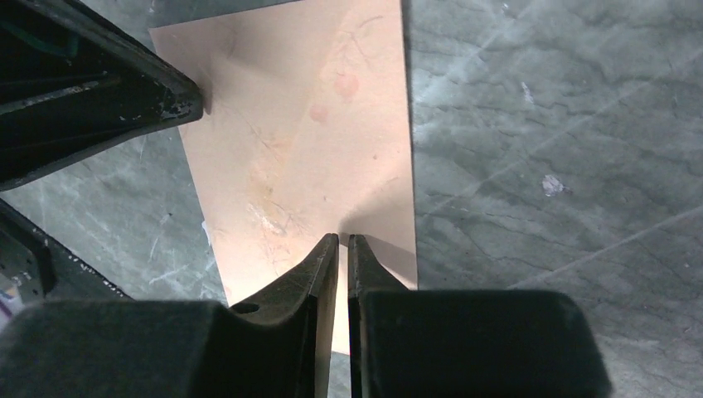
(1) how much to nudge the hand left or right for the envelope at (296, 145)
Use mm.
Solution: 19 to the left
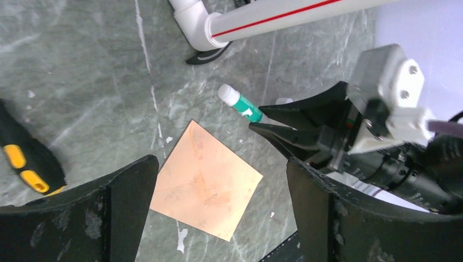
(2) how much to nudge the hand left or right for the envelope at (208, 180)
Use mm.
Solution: 25 to the left
